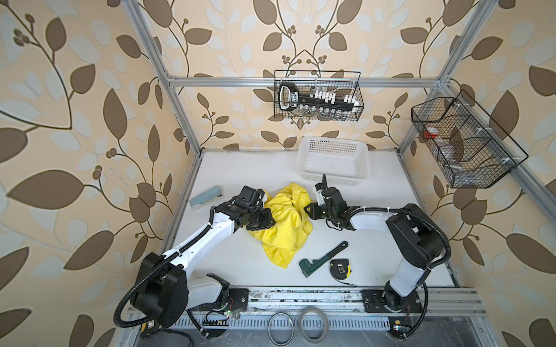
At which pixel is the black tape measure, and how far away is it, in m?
(337, 265), 0.803 m
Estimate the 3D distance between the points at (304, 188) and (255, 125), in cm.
44.1
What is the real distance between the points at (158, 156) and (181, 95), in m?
0.314
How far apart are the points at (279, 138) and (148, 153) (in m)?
0.631
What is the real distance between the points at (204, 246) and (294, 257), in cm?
46.6
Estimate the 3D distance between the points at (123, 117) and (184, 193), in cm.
48.1
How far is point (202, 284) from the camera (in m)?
0.577
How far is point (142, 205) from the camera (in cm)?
82.0
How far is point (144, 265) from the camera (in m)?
0.422
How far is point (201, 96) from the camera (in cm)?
100.8
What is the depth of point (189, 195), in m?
1.063
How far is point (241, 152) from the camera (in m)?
1.229
